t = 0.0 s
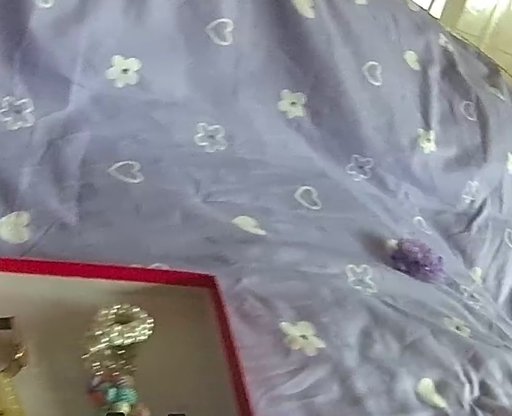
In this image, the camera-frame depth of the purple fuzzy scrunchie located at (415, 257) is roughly 58.3 cm.
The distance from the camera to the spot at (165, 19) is 55.9 cm.
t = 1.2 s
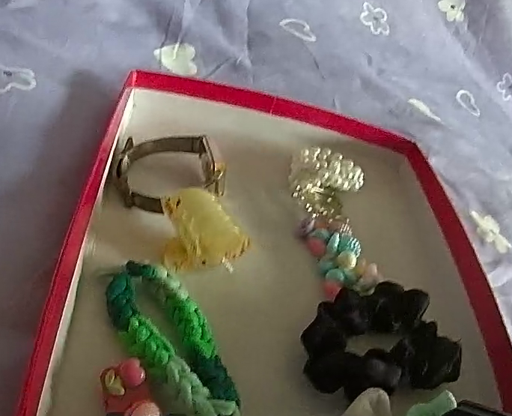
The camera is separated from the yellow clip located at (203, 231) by 19.6 cm.
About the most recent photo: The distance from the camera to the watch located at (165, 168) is 25.8 cm.
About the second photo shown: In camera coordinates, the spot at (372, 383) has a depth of 16.6 cm.
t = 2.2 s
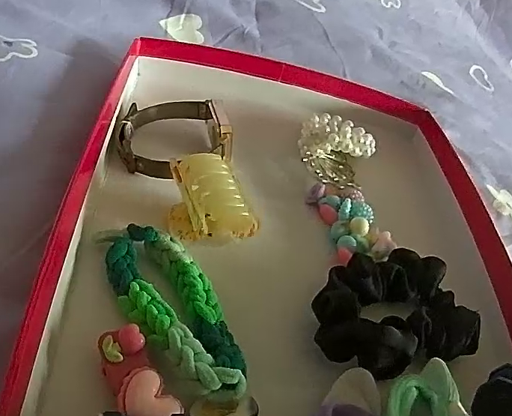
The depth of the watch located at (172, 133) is 25.2 cm.
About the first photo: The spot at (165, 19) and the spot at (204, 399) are 46.5 cm apart.
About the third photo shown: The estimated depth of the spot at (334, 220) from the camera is 23.0 cm.
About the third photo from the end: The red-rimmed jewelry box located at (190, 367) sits 32.3 cm from the camera.
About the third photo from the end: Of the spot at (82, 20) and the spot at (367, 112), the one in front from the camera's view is the spot at (82, 20).
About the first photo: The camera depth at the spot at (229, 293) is 41.5 cm.
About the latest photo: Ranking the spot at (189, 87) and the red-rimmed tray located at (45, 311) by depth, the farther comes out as the spot at (189, 87).
